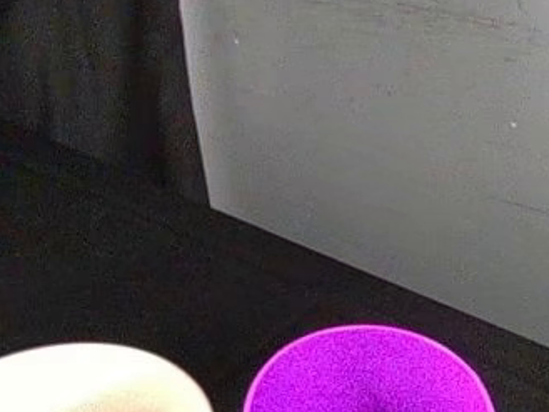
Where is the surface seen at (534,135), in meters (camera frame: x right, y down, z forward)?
(0.276, -0.074, 0.679)

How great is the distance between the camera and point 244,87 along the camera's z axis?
933mm

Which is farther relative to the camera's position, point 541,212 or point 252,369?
point 541,212

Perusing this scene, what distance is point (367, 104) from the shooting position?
0.81 metres

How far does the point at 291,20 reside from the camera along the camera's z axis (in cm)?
83.7

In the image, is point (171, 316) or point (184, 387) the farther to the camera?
point (171, 316)

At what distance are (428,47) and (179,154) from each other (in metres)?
0.37

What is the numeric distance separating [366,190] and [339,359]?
2.318ft

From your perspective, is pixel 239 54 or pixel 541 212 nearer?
pixel 541 212

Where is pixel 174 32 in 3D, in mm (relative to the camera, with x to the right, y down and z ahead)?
(-128, -224, 856)

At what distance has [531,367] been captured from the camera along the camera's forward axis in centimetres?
40.4

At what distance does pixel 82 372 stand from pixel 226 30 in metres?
0.69

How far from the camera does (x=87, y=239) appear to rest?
55.9 centimetres

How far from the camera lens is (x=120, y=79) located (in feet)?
3.01

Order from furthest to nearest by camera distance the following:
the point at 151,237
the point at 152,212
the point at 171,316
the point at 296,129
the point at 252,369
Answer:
the point at 296,129
the point at 152,212
the point at 151,237
the point at 171,316
the point at 252,369

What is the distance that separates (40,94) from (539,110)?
2.144 feet

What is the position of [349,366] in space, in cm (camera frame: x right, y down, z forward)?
(1.9, 3.9, 16.1)

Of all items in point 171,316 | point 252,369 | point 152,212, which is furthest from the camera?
point 152,212

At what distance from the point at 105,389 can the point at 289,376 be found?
18.2cm

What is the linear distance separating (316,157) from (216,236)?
361 millimetres

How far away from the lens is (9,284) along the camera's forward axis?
1.652 feet

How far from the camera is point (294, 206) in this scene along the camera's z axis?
3.133ft

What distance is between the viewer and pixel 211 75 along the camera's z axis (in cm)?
97.1
